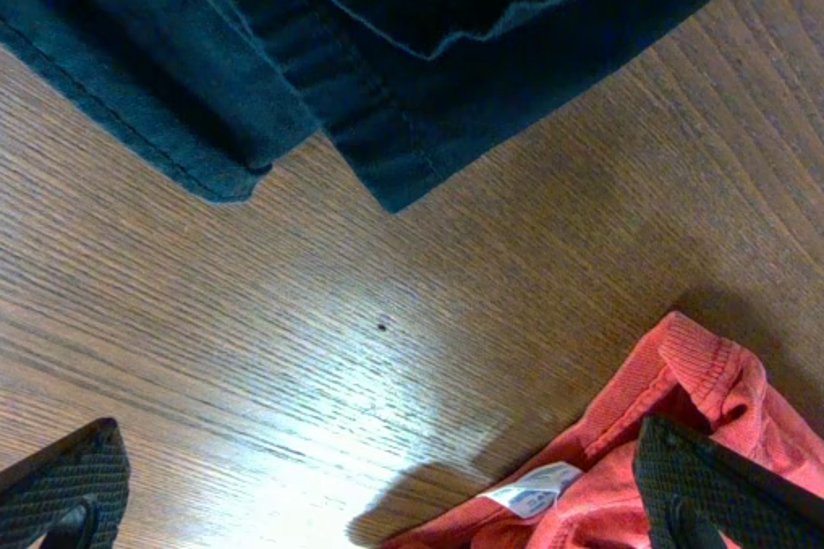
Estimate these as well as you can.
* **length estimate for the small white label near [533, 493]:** 33 mm
